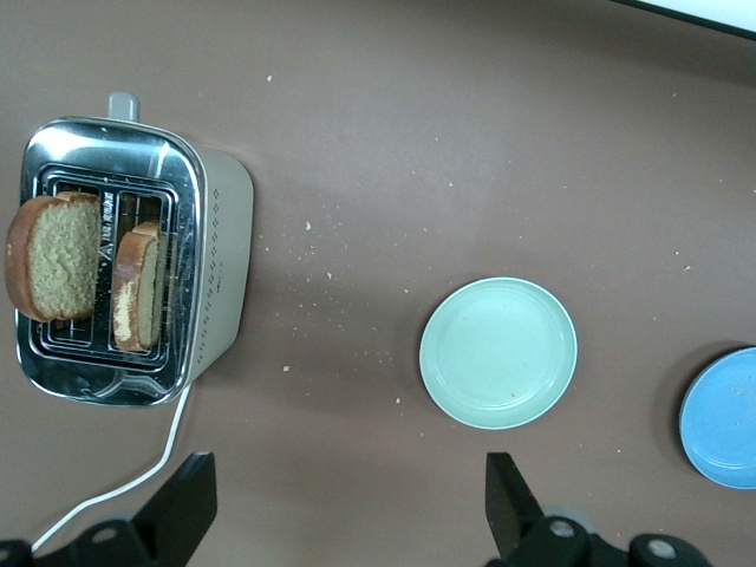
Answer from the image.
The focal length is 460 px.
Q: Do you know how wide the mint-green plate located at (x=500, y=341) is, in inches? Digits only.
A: 7.9
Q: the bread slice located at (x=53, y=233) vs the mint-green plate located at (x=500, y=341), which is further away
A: mint-green plate
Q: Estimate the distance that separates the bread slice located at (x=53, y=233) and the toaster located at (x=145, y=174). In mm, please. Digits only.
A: 84
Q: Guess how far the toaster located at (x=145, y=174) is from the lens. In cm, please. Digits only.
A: 37.3
